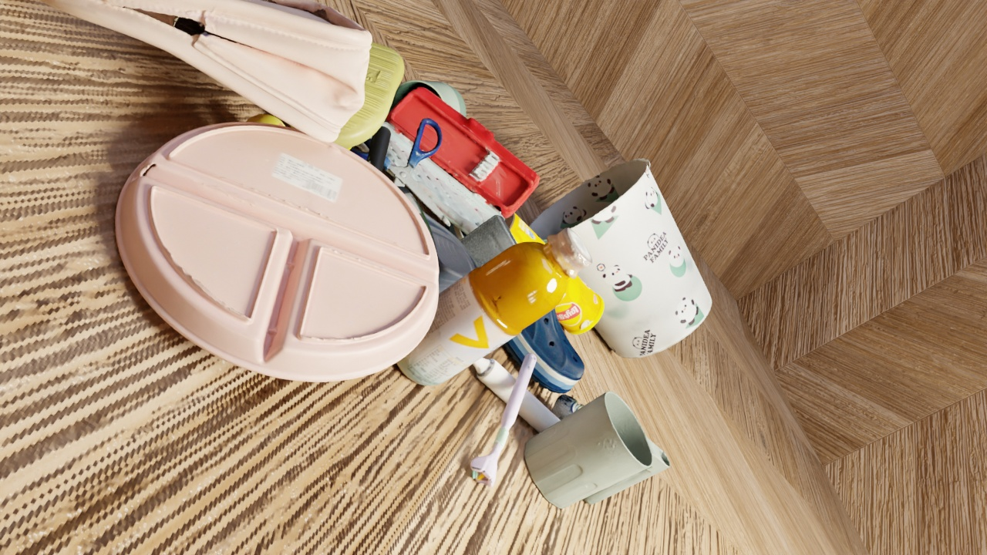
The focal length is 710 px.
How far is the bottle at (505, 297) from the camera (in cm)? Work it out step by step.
Opposite edges: (399, 366), (582, 244)
Actual span parallel to the image plane ≈ 18.9 cm
Apparent span = √((582 − 399)² + (366 − 244)²) = 220 px
Distance = focal length × actual span / apparent span = 710 × 18.9 / 220 = 61.0 cm
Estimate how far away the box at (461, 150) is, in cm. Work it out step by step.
Opposite edges: (389, 112), (512, 216)
Actual span parallel to the image plane ≈ 19.6 cm
Apparent span = √((512 − 389)² + (216 − 112)²) = 161 px
Distance = focal length × actual span / apparent span = 710 × 19.6 / 161 = 86.4 cm
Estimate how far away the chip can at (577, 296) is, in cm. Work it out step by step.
Opposite edges: (508, 224), (600, 319)
Actual span parallel to the image plane ≈ 18.4 cm
Apparent span = √((600 − 508)² + (319 − 224)²) = 132 px
Distance = focal length × actual span / apparent span = 710 × 18.4 / 132 = 99.0 cm
